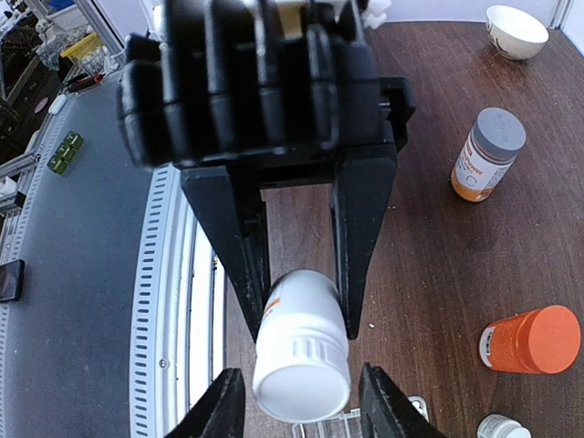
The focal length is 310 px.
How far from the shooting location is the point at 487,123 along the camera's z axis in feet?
0.78

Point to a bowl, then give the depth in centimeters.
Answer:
(516, 31), 38.9 centimeters

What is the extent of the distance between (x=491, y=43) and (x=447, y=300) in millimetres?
473

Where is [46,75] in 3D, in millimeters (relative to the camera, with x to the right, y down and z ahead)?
(-2996, -1698, 2601)

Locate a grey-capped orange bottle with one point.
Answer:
[488,155]

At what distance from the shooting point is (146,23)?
0.50 m

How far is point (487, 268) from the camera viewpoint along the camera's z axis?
28.8 centimetres

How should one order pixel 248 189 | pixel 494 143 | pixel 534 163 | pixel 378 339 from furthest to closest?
pixel 534 163
pixel 378 339
pixel 494 143
pixel 248 189

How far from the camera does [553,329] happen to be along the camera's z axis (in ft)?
0.53

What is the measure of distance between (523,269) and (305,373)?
32.1 centimetres

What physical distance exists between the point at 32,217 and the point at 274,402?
63.8 centimetres

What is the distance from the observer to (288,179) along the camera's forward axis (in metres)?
0.14

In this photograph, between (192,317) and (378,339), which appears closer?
(378,339)

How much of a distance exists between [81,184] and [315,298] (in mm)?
523

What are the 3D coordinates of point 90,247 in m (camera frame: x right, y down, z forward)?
(-0.308, 0.047, 0.393)

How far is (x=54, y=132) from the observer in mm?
555

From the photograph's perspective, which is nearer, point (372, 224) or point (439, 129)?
point (372, 224)

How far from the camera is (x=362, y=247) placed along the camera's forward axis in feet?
0.36

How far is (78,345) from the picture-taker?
0.33 m

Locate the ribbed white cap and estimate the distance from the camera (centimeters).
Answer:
(301, 379), 7.8 centimeters
